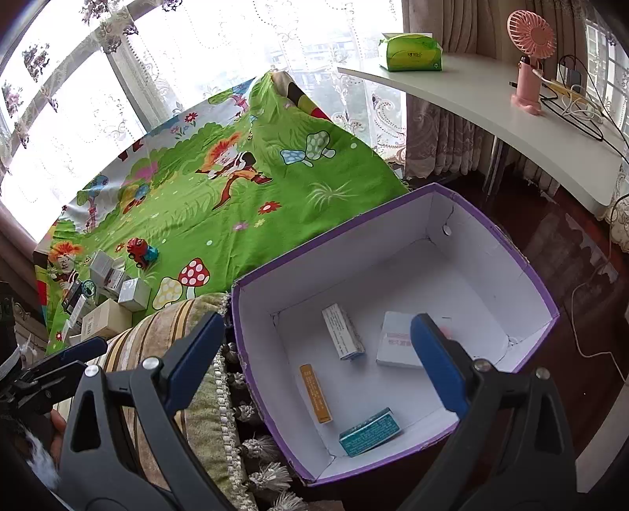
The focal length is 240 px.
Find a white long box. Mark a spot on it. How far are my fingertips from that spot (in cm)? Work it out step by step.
Where the fingertips would meet: at (320, 311), depth ≈ 12.9 cm
White long box: at (343, 332), depth ≈ 28.3 cm
Forward = object depth - fingertip depth = 28.3 - 12.9 = 15.4 cm
Right of the fingertips ≈ 2.9 cm
Down from the fingertips ≈ 7.1 cm
Distance = √(forward² + right² + down²) = √(15.4² + 2.9² + 7.1²) = 17.2 cm
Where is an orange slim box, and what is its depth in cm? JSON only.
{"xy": [315, 392], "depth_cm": 26.4}
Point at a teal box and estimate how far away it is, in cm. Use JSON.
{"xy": [370, 431], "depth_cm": 20.8}
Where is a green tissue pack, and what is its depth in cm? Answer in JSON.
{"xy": [411, 53], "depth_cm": 36.4}
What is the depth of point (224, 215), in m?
0.37
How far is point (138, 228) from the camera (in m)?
0.44
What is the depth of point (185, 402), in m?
0.06
